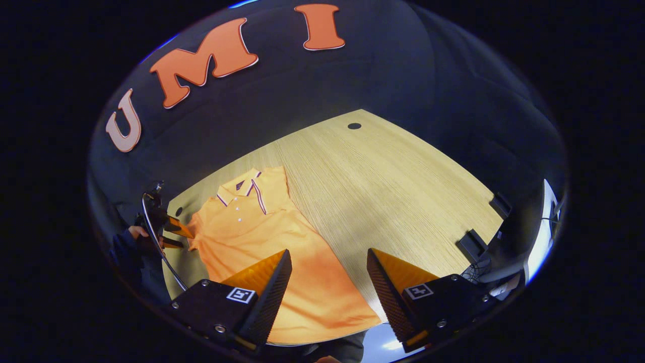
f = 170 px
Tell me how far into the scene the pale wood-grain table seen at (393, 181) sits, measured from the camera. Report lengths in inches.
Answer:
14.6 in
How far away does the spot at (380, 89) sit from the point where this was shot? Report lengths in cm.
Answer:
56.5 cm
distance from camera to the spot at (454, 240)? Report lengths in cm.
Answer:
23.2 cm
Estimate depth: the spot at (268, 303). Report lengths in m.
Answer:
0.067 m
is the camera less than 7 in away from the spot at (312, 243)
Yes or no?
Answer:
no
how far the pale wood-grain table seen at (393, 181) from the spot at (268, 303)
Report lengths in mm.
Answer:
375 mm
